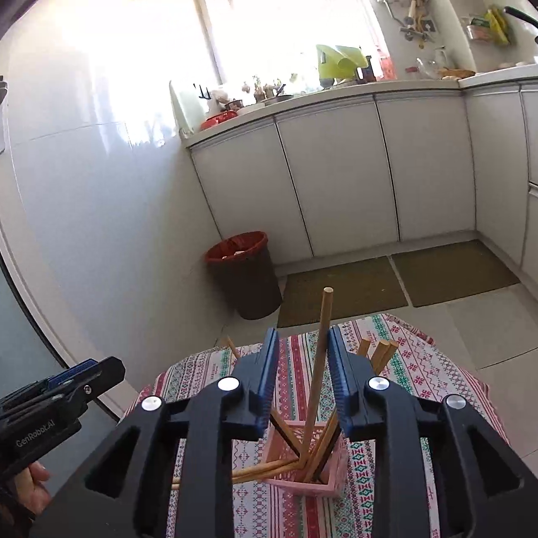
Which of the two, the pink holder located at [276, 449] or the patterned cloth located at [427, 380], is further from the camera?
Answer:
patterned cloth
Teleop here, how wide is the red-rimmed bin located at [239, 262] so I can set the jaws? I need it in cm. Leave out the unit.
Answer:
22.6
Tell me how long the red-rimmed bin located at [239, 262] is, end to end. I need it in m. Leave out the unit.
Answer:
0.365
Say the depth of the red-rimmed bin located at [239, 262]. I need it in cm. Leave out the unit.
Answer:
88.4
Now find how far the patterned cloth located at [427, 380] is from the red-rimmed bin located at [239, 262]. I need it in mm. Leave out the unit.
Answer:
718
